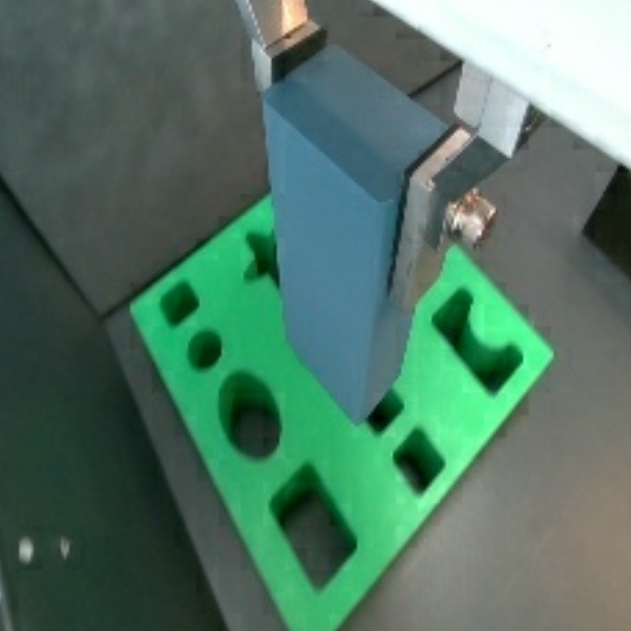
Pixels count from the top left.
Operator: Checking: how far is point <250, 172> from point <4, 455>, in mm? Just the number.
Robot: 282
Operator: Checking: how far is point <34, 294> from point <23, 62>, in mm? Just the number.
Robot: 143
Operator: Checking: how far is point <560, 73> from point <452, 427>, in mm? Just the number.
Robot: 249
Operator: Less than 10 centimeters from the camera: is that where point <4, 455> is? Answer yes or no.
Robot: No
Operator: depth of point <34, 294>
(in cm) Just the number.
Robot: 31.8
